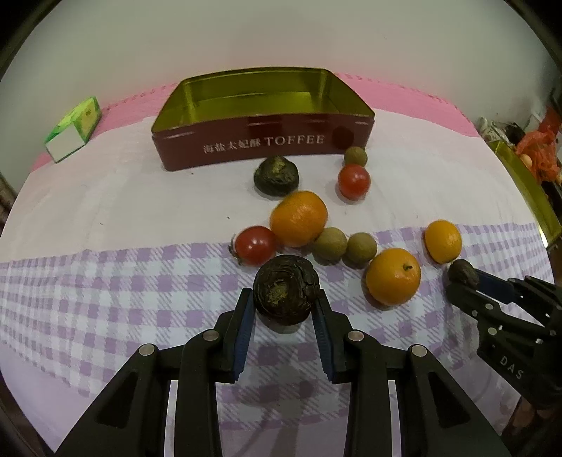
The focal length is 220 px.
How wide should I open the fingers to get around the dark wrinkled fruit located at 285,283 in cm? About 3.4 centimetres
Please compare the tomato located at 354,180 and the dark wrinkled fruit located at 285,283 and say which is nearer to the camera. The dark wrinkled fruit
